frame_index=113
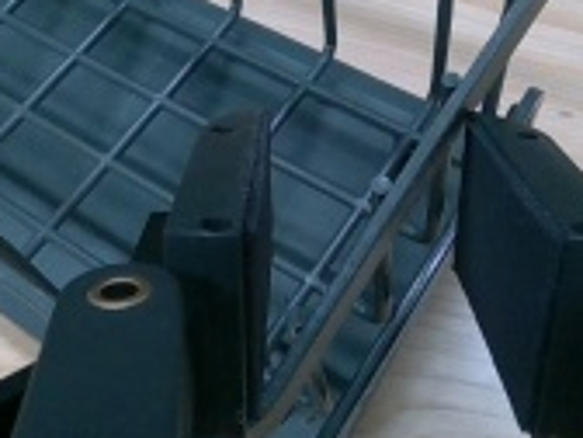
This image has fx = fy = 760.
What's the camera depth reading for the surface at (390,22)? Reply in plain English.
The surface at (390,22) lies at roughly 9.2 inches from the camera.

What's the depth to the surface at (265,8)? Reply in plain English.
Looking through the camera, the surface at (265,8) is about 9.5 inches away.

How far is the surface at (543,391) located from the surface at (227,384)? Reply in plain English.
In the real scene, the surface at (543,391) and the surface at (227,384) are separated by 1.3 inches, point to point.

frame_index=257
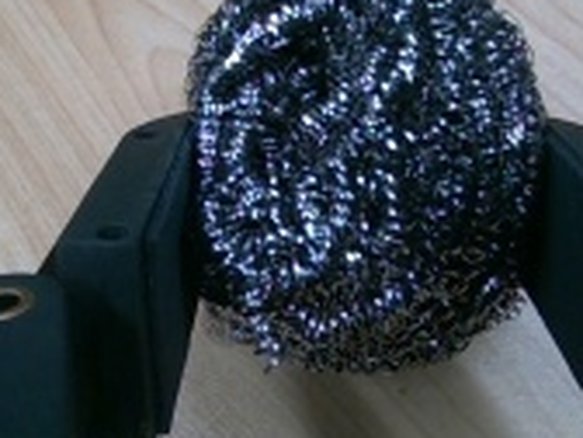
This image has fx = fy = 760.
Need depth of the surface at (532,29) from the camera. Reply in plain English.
From the lens, the surface at (532,29) is about 6.3 inches away.

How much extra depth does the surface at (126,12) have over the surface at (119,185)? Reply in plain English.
The additional distance from the camera to the surface at (126,12), beyond the surface at (119,185), is 3.7 inches.

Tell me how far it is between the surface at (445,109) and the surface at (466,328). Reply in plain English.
The real-world distance between the surface at (445,109) and the surface at (466,328) is approximately 1.1 inches.

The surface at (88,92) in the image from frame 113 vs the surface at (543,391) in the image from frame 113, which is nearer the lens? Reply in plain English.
Between the surface at (88,92) in the image from frame 113 and the surface at (543,391) in the image from frame 113, the lens is nearest to the surface at (543,391) in the image from frame 113.

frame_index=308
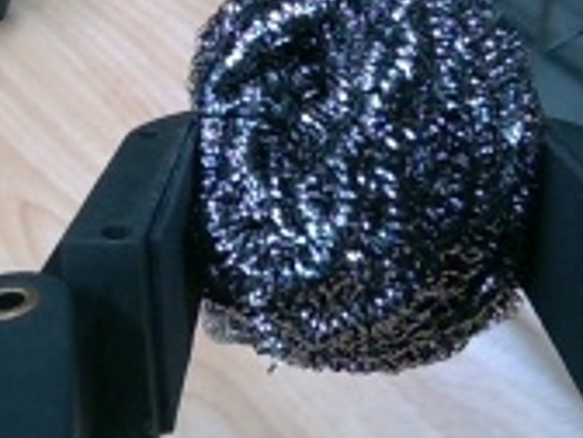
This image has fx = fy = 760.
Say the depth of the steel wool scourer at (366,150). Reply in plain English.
The estimated depth of the steel wool scourer at (366,150) from the camera is 3.4 inches.

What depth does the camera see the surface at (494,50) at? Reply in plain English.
The surface at (494,50) appears at a camera distance of 3.6 inches.

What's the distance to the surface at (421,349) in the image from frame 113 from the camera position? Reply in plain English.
The range from the camera to the surface at (421,349) in the image from frame 113 is 7.4 inches.

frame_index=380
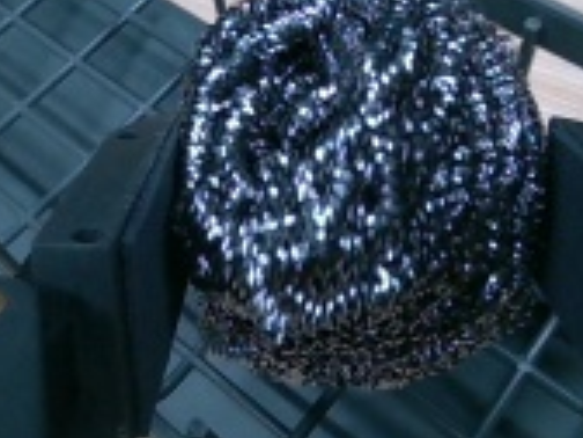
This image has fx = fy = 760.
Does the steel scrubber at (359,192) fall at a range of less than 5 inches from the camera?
Yep

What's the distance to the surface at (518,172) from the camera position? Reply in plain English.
Along the camera's viewing axis, the surface at (518,172) is 3.6 inches out.

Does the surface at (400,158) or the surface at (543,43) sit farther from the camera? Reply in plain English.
Seen from the camera, of the surface at (400,158) and the surface at (543,43) the further one is the surface at (543,43).

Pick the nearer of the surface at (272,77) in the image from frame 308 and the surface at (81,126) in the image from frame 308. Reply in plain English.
The nearer to the camera, of the surface at (272,77) in the image from frame 308 and the surface at (81,126) in the image from frame 308, is the surface at (272,77) in the image from frame 308.

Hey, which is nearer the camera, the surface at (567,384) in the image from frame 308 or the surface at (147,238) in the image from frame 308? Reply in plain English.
Looking at the surface at (567,384) in the image from frame 308 and the surface at (147,238) in the image from frame 308, what sits nearer the lens is the surface at (147,238) in the image from frame 308.

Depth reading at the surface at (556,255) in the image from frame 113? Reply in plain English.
Seen from the camera, the surface at (556,255) in the image from frame 113 lies at a depth of 2.9 inches.

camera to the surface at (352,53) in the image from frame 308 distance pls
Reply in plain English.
Along the camera's viewing axis, the surface at (352,53) in the image from frame 308 is 3.5 inches out.

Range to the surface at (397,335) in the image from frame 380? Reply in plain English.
The distance from the camera to the surface at (397,335) in the image from frame 380 is 3.6 inches.

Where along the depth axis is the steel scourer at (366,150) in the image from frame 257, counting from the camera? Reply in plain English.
By my estimate, the steel scourer at (366,150) in the image from frame 257 is 3.4 inches from the camera.

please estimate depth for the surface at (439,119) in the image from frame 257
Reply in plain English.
From the lens, the surface at (439,119) in the image from frame 257 is about 3.4 inches away.

